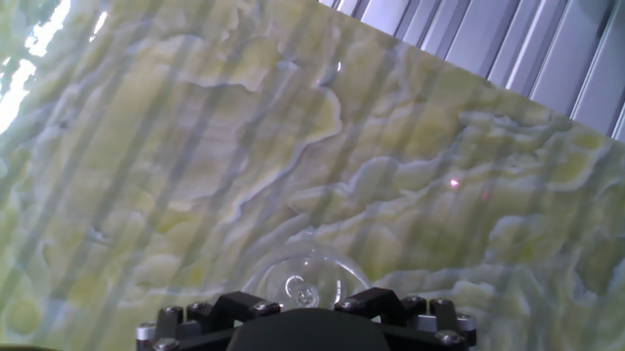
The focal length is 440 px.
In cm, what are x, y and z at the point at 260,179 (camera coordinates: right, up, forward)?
(-4.6, -0.7, 36.3)

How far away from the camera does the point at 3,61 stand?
14.45 inches

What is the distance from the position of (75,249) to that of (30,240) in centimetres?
3.7

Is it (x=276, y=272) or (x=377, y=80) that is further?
(x=377, y=80)

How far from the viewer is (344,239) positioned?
1.177ft

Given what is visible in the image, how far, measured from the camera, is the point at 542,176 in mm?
370

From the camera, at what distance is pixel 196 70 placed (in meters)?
0.37

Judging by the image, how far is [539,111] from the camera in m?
0.38

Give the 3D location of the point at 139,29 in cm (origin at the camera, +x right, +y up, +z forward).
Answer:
(-14.8, 11.9, 37.2)

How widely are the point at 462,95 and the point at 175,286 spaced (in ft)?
0.93

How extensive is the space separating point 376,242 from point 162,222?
174mm

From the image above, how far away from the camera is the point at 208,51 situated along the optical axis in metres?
0.37

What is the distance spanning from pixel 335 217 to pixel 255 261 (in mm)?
74

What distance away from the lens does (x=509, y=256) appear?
362 mm

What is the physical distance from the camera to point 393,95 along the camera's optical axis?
0.37m

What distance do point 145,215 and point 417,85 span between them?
25.0 cm

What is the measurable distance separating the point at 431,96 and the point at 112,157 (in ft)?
0.88

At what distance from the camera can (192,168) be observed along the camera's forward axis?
1.190 ft

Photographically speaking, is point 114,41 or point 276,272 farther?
point 114,41

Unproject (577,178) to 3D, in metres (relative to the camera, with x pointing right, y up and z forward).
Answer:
(0.219, -0.006, 0.371)
